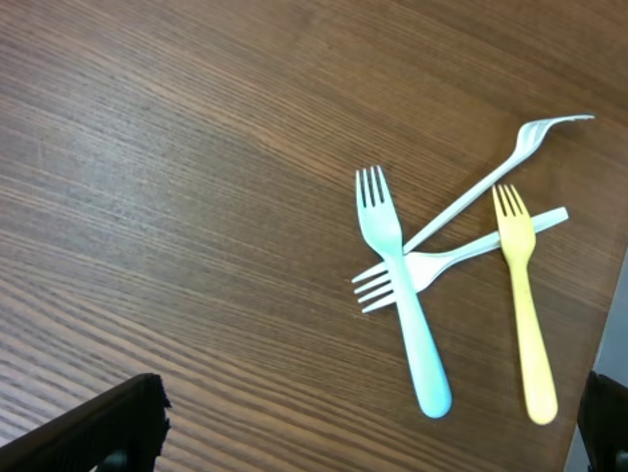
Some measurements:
gripper pushed 70 mm where it points... still short of the white fork at <425, 265>?
[1] No
[2] Yes
[2]
how far ahead along the gripper direction is the yellow fork at <512, 214>
[1] 364 mm
[2] 667 mm
[3] 199 mm
[4] 109 mm
[3]
how far is the yellow fork at <512, 214> off the gripper centerline, left or right?
[1] 93 mm right
[2] 93 mm left
[1]
The white fork at <425, 265>, relative to the gripper: left side or right side?
[1] right
[2] left
[1]
